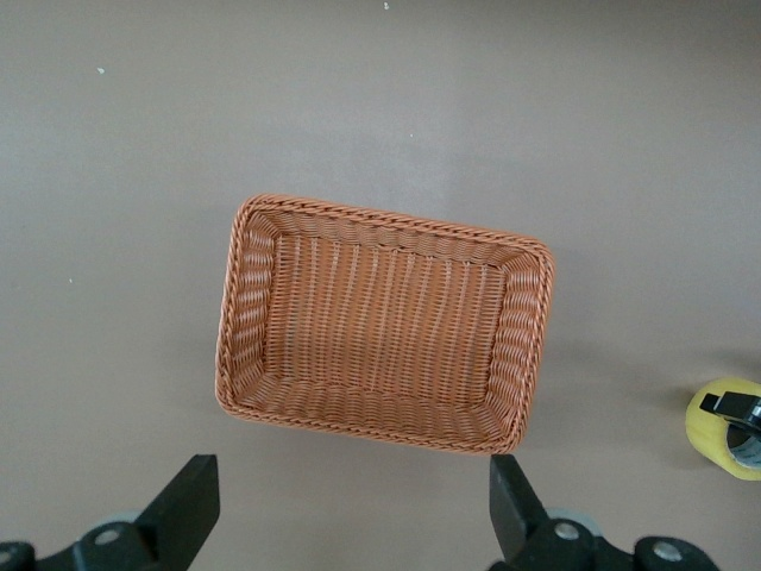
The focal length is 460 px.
[request] How far ahead along the tool axis is the brown basket located at 373,324 from the TCP?
[reply] roughly 39.8 centimetres
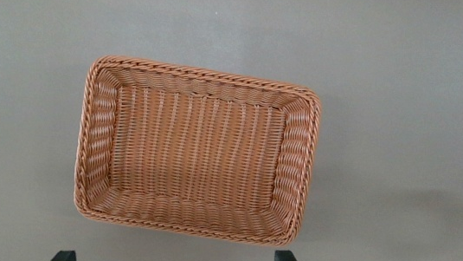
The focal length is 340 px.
[request] How far ahead along the tool axis is the brown basket located at 191,151 from the TCP?
[reply] roughly 39.8 centimetres
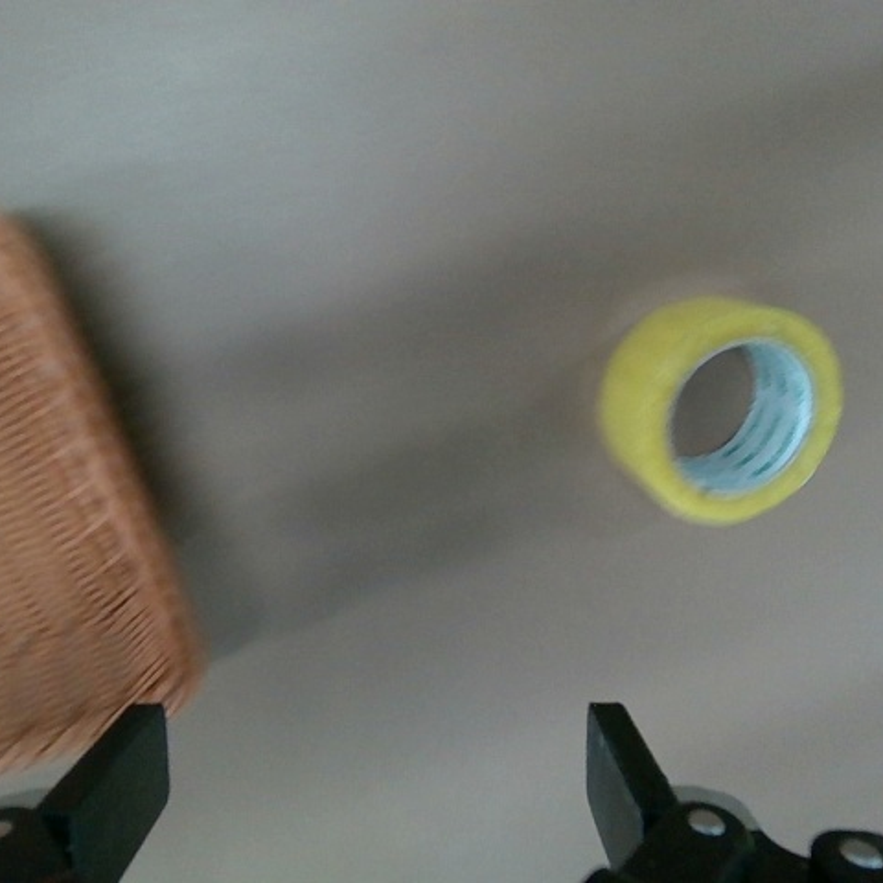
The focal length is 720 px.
[request] How far ahead along the tool axis is the brown basket located at 6,606 from the TCP?
[reply] roughly 19.4 centimetres
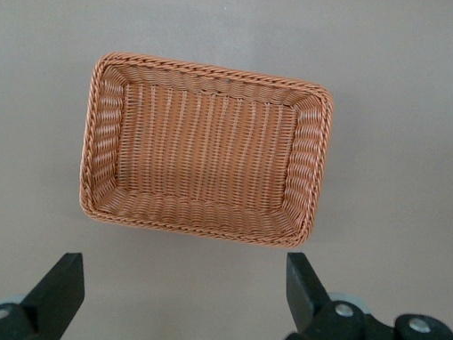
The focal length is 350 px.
[request] How far ahead along the tool axis is the brown basket located at 199,149 from the TCP?
[reply] roughly 39.9 centimetres
